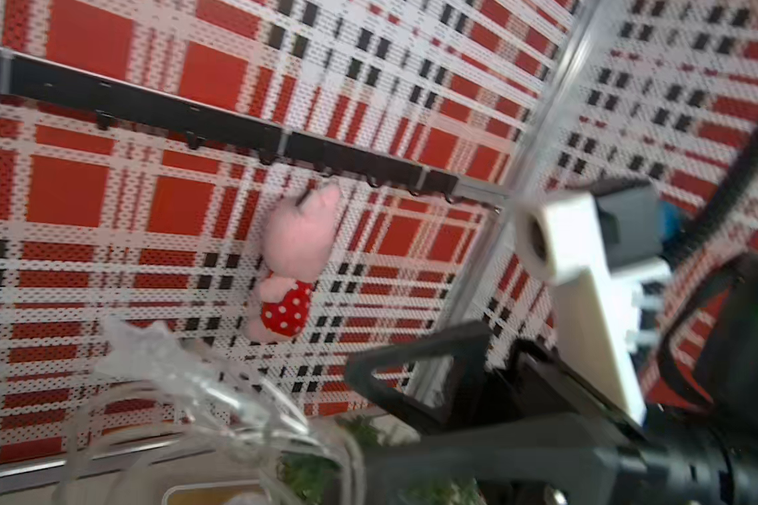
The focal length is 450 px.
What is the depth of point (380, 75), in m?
0.591
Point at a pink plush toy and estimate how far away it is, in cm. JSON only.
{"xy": [297, 230], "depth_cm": 52.7}
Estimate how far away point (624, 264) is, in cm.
17.2
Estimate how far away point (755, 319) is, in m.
0.192
